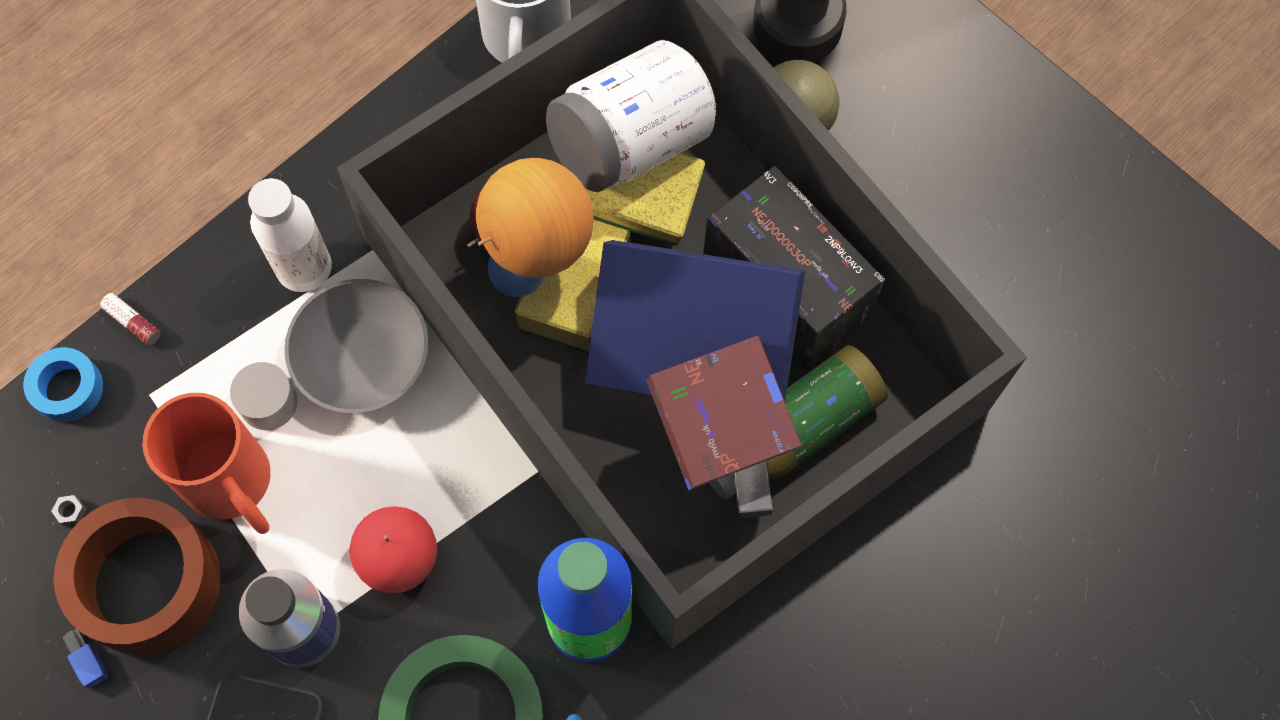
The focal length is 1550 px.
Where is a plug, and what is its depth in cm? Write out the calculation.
Pixel: (84, 659)
Endpoints: (70, 632), (97, 683)
Apparent size = sqrt((97 - 70)^2 + (683 - 632)^2) = 58 px
True size: about 4.2 cm
Depth = focal length * true size / apparent size = 1550 * 4.2 / 58 = 112.2 cm
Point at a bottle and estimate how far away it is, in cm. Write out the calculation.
Pixel: (586, 598)
Endpoints: (540, 600), (631, 600)
Apparent size = 631 - 540 = 91 px
True size: about 5.8 cm
Depth = focal length * true size / apparent size = 1550 * 5.8 / 91 = 98.8 cm
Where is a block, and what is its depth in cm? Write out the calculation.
Pixel: (753, 491)
Endpoints: (749, 467), (756, 516)
Apparent size = sqrt((756 - 749)^2 + (516 - 467)^2) = 49 px
True size: about 3.6 cm
Depth = focal length * true size / apparent size = 1550 * 3.6 / 49 = 113.9 cm
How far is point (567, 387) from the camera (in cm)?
117.2
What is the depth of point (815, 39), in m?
1.24
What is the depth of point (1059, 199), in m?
1.23
